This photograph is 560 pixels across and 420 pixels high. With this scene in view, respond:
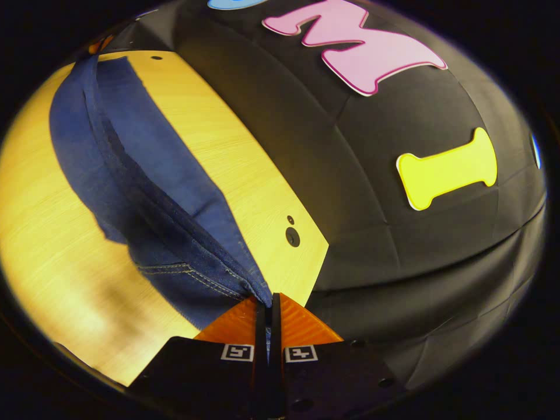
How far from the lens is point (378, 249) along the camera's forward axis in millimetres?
488

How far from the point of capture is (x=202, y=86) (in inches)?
17.18

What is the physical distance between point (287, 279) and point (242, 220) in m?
0.168

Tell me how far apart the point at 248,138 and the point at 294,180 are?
0.188 metres

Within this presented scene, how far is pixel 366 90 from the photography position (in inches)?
10.69

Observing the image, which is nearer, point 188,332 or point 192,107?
point 188,332

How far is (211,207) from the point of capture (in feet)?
0.923

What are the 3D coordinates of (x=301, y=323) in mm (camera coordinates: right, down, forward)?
(13, 68, 82)

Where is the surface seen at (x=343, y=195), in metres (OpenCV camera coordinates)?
(0.161, -0.041, 0.454)

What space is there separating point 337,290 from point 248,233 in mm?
479

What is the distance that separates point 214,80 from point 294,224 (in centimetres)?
53.0

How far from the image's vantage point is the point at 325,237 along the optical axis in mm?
570

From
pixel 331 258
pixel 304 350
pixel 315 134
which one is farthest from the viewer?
pixel 331 258

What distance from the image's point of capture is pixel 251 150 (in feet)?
1.552

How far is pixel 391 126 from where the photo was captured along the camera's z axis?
11.63 inches

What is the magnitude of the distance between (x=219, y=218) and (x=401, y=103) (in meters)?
0.429

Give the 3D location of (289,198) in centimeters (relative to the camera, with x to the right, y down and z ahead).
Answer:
(2.5, -3.5, 50.8)

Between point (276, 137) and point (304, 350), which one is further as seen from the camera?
point (276, 137)

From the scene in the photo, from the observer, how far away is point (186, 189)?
25.7cm

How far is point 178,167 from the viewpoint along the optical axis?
259mm

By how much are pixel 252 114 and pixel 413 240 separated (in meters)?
0.573

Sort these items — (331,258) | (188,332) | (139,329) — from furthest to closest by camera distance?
(331,258)
(188,332)
(139,329)

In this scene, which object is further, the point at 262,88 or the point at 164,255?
the point at 262,88
